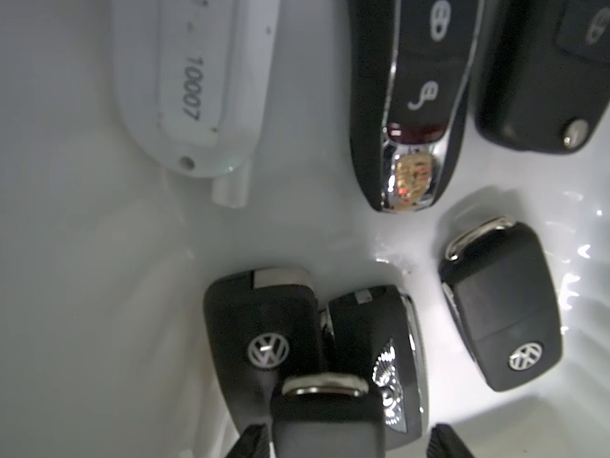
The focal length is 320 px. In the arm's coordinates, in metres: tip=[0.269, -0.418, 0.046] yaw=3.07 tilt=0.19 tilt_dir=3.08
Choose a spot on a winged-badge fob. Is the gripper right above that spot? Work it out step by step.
Winged-badge fob: at (388, 358)
Spot straight below the gripper: (345, 438)
Offset right in the picture ≈ 0.017 m
Offset up in the picture ≈ 0.012 m
Picture right, in the arm's axes = (cos(yaw), sin(yaw)) = (cos(3.07), sin(3.07)) = (-0.997, 0.072)
Picture up, in the arm's axes = (-sin(yaw), cos(yaw)) = (-0.072, -0.997)
Move = offset right × picture right + offset up × picture up = 0.017 × (-0.997, 0.072) + 0.012 × (-0.072, -0.997) = (-0.018, -0.011) m
Goal = tip + move = (0.269, -0.418) + (-0.018, -0.011) = (0.251, -0.429) m
Distance to move = √((-0.018)² + (-0.011)²) = 0.021 m
Lined up (within 0.02 m)? 0.021 ≥ 0.02, so no
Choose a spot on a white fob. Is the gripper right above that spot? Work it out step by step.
White fob: at (198, 71)
Spot straight below the gripper: (345, 438)
Offset right in the picture ≈ -0.028 m
Offset up in the picture ≈ 0.091 m
Picture right, in the arm's axes = (cos(yaw), sin(yaw)) = (cos(3.07), sin(3.07)) = (-0.997, 0.072)
Picture up, in the arm's axes = (-sin(yaw), cos(yaw)) = (-0.072, -0.997)
Move = offset right × picture right + offset up × picture up = -0.028 × (-0.997, 0.072) + 0.091 × (-0.072, -0.997) = (0.021, -0.093) m
Goal = tip + move = (0.269, -0.418) + (0.021, -0.093) = (0.290, -0.511) m
Distance to move = √(0.021² + (-0.093)²) = 0.095 m
Lined up (within 0.02 m)? 0.095 ≥ 0.02, so no
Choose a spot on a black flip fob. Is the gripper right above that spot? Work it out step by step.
Black flip fob: at (554, 61)
Spot straight below the gripper: (345, 438)
Offset right in the picture ≈ 0.052 m
Offset up in the picture ≈ 0.093 m
Picture right, in the arm's axes = (cos(yaw), sin(yaw)) = (cos(3.07), sin(3.07)) = (-0.997, 0.072)
Picture up, in the arm's axes = (-sin(yaw), cos(yaw)) = (-0.072, -0.997)
Move = offset right × picture right + offset up × picture up = 0.052 × (-0.997, 0.072) + 0.093 × (-0.072, -0.997) = (-0.059, -0.089) m
Goal = tip + move = (0.269, -0.418) + (-0.059, -0.089) = (0.210, -0.507) m
Distance to move = √((-0.059)² + (-0.089)²) = 0.107 m
Lined up (within 0.02 m)? 0.107 ≥ 0.02, so no
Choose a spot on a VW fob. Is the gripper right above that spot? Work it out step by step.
VW fob: at (262, 334)
Spot straight below the gripper: (345, 438)
Offset right in the picture ≈ -0.022 m
Offset up in the picture ≈ 0.026 m
Picture right, in the arm's axes = (cos(yaw), sin(yaw)) = (cos(3.07), sin(3.07)) = (-0.997, 0.072)
Picture up, in the arm's axes = (-sin(yaw), cos(yaw)) = (-0.072, -0.997)
Move = offset right × picture right + offset up × picture up = -0.022 × (-0.997, 0.072) + 0.026 × (-0.072, -0.997) = (0.020, -0.028) m
Goal = tip + move = (0.269, -0.418) + (0.020, -0.028) = (0.289, -0.446) m
Distance to move = √(0.020² + (-0.028)²) = 0.034 m
Lined up (within 0.02 m)? 0.034 ≥ 0.02, so no
